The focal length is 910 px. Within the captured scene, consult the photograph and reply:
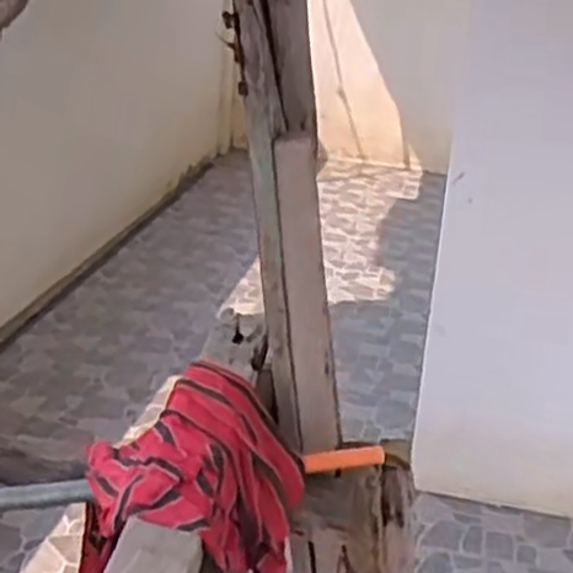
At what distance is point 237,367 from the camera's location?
115.7 centimetres

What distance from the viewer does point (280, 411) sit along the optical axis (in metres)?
1.173

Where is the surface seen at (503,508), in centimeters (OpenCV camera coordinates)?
(54.0, 54.5, 227.6)

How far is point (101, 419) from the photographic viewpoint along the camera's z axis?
2583mm

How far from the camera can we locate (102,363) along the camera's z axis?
9.352ft

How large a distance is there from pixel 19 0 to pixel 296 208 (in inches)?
16.90

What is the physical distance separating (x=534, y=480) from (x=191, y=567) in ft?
5.427

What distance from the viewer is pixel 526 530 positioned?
7.266 feet

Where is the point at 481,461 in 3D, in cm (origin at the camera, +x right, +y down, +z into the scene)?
(49.5, 43.9, 231.6)

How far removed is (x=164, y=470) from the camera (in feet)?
3.085

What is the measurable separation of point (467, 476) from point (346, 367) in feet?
2.202

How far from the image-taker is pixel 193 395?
1068 mm

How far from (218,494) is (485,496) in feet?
4.996

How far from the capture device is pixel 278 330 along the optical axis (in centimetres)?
113.2

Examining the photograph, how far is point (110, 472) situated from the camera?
1.063 meters

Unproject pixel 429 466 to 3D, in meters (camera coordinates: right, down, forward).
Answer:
(0.361, 0.446, 2.299)

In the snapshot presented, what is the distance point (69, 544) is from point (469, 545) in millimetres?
900

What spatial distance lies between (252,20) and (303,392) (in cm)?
47.0
